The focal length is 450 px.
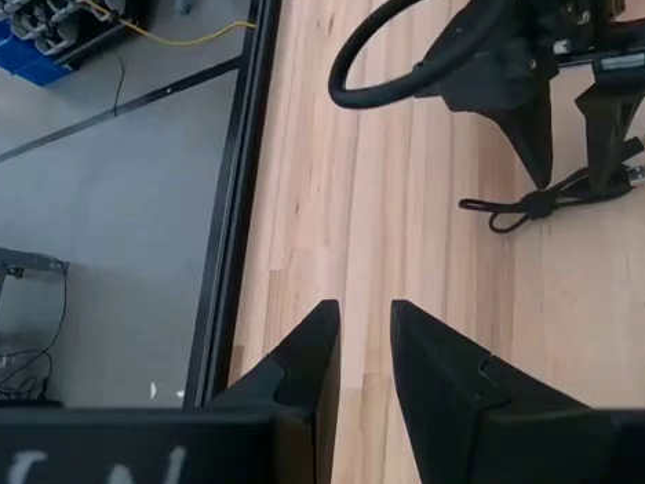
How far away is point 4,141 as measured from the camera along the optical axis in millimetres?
3574

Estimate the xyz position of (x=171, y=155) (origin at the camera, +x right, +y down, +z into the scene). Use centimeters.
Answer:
(-74.4, -42.8, 220.8)

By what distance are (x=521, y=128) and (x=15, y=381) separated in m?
2.96

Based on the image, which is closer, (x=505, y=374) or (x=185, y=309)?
(x=505, y=374)

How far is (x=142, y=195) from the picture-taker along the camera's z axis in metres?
2.26

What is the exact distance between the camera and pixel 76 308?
2.33 m

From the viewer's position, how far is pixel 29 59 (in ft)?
10.30

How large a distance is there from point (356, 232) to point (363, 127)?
10.6 centimetres

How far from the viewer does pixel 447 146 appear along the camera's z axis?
376mm

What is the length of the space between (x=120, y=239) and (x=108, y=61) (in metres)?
1.39

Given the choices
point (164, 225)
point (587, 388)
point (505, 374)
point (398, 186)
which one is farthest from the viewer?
point (164, 225)

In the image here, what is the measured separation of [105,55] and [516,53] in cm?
335.4

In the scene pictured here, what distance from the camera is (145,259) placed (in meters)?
2.10

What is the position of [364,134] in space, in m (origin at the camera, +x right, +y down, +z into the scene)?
(0.041, -0.104, 0.431)

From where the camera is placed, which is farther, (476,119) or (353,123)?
(353,123)

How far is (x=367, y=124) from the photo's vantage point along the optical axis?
1.421 feet

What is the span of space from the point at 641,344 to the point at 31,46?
3750mm

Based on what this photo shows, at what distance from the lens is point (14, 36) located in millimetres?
2947

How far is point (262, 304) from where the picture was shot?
0.45 meters

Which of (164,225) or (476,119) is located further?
(164,225)

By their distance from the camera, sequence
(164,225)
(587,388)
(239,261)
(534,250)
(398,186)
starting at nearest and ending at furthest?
(587,388)
(534,250)
(398,186)
(239,261)
(164,225)

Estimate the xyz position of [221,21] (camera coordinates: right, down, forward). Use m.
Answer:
(-0.517, -1.126, 2.280)

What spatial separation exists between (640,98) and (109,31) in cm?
316.9
